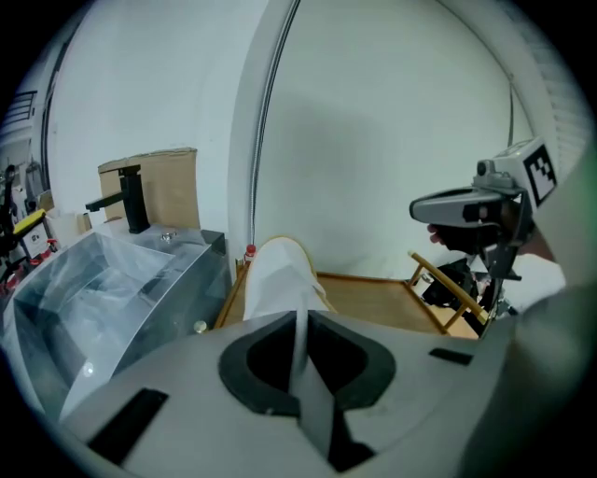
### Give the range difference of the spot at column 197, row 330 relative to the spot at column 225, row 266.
-161 mm

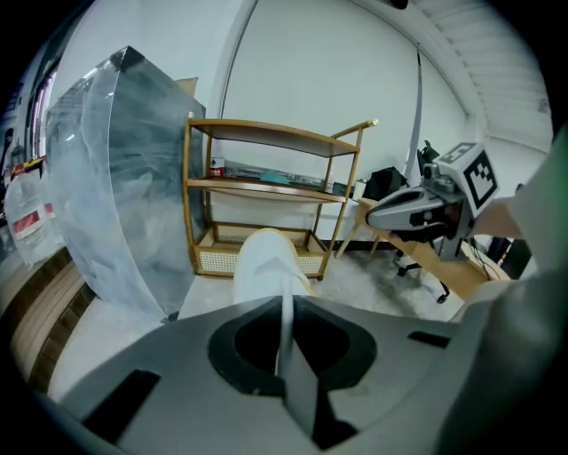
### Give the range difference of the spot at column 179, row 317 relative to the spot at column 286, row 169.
-484 mm

